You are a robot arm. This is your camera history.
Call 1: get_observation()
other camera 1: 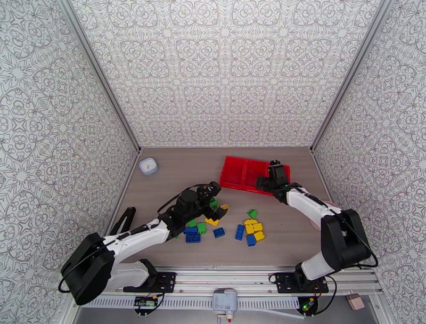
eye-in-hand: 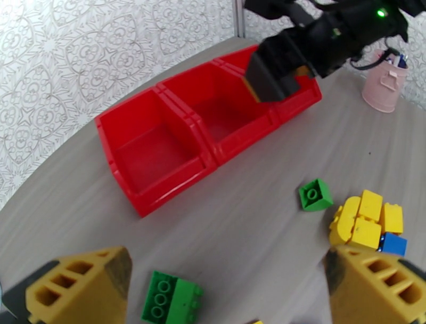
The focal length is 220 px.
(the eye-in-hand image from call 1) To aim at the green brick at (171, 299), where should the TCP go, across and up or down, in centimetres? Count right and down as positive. (-5.7, 14.3)
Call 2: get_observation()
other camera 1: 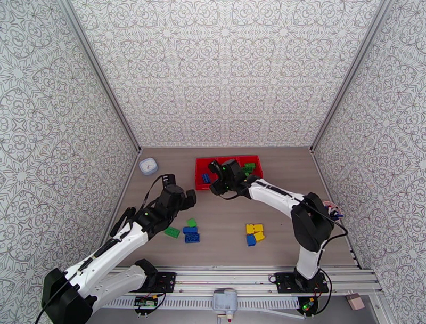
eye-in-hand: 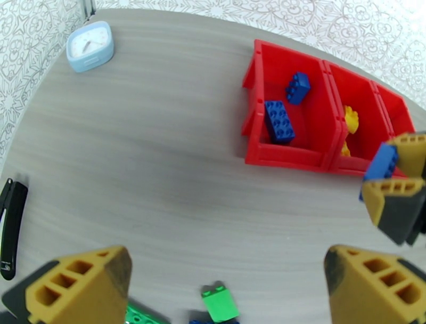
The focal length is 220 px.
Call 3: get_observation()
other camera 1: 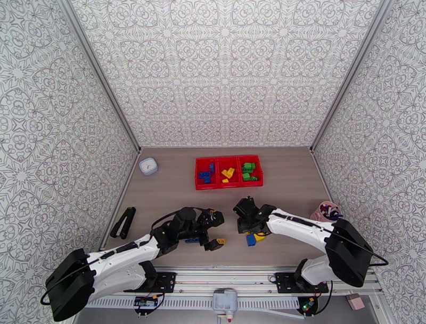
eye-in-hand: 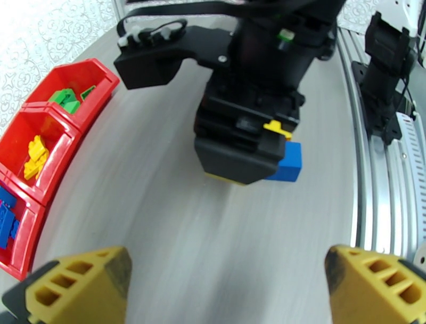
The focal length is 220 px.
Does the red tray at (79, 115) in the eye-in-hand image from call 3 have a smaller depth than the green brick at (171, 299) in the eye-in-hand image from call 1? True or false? False
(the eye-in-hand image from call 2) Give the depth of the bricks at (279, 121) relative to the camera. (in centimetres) 31.5
